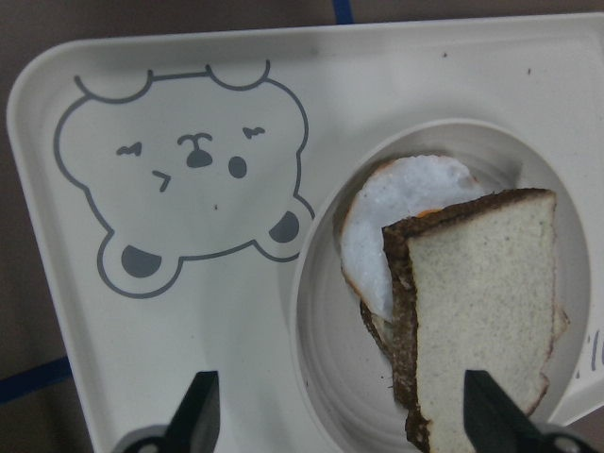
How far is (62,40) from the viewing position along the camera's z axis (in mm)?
185

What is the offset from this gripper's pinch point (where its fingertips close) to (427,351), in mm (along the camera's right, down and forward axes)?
(44, 0, 42)

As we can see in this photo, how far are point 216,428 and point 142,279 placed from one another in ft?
0.267

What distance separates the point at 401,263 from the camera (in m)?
0.186

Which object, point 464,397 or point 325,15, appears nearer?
point 464,397

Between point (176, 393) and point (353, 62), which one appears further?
point (353, 62)

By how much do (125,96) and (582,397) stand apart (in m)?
0.347

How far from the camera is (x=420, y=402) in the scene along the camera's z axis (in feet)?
0.680

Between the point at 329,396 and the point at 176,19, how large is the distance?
20.3 centimetres

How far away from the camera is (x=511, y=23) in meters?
0.261

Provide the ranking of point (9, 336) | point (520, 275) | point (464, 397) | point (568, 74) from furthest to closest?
point (568, 74) > point (520, 275) > point (9, 336) > point (464, 397)

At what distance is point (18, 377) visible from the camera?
0.600 feet

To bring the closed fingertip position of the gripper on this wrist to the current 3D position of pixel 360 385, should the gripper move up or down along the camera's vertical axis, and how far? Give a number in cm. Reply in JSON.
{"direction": "down", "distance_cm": 2.9}

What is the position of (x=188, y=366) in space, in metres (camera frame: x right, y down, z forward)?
(-0.055, 0.065, 0.207)

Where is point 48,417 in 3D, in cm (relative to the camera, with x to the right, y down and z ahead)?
(-11.0, 8.2, 18.8)

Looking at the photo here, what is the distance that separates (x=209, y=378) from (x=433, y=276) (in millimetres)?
106

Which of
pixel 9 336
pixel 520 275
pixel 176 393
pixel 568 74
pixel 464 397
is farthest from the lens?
pixel 568 74

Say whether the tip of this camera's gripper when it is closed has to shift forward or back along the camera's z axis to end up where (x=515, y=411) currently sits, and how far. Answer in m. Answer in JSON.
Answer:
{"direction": "back", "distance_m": 0.042}

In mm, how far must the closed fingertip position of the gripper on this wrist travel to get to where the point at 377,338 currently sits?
75

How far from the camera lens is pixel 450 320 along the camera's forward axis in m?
0.206

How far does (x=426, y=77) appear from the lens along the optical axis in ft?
0.817

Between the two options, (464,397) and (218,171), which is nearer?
(464,397)

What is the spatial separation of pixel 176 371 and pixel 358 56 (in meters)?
0.184

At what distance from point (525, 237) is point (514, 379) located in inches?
3.12

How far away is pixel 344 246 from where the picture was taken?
0.703ft

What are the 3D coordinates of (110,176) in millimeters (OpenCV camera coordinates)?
(-85, -22, 191)

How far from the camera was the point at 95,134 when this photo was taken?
188mm
